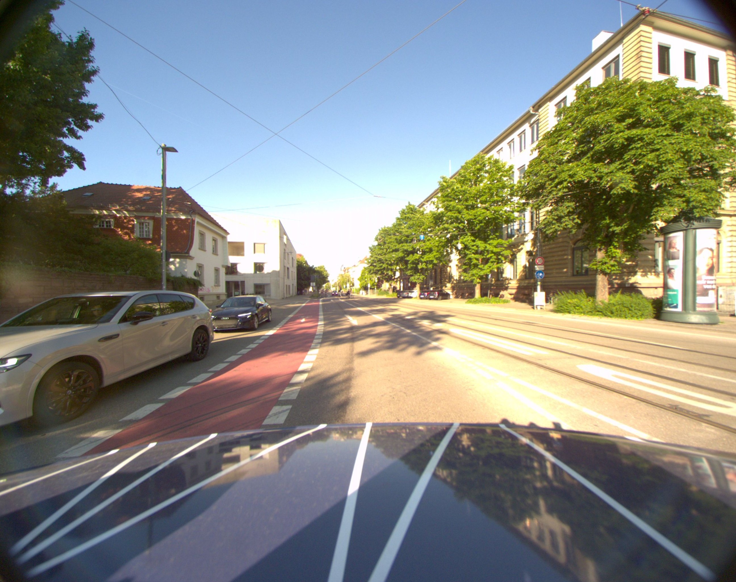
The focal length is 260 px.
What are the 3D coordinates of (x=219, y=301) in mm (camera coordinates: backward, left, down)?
(-27500, 15937, 755)

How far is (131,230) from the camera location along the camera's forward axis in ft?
67.6

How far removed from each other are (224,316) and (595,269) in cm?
1901

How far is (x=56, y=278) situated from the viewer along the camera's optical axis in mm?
9766

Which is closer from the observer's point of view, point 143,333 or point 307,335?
point 143,333

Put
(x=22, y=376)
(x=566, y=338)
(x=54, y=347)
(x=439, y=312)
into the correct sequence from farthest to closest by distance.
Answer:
(x=439, y=312) > (x=566, y=338) > (x=54, y=347) > (x=22, y=376)

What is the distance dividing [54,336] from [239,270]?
43.7 meters

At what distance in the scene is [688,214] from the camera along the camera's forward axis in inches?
440

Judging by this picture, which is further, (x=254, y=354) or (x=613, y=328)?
(x=613, y=328)

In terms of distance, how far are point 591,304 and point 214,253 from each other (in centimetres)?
3186

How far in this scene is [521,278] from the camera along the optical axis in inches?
1095

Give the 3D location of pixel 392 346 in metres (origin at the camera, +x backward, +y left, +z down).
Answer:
(-7.67, -0.69, 1.56)

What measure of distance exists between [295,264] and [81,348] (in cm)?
6793

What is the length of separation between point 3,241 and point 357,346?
14.4 metres

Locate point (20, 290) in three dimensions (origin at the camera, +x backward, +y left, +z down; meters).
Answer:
(-8.63, 11.64, -0.12)

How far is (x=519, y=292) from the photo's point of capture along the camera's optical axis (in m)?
27.8

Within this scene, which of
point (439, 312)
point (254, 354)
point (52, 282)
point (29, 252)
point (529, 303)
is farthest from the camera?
point (529, 303)

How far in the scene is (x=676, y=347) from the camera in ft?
23.4

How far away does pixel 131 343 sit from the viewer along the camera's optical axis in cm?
423

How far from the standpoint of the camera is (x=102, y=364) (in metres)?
3.69

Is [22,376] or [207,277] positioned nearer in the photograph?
[22,376]

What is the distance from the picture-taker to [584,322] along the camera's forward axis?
12.9 m

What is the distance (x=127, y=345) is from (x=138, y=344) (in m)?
0.18
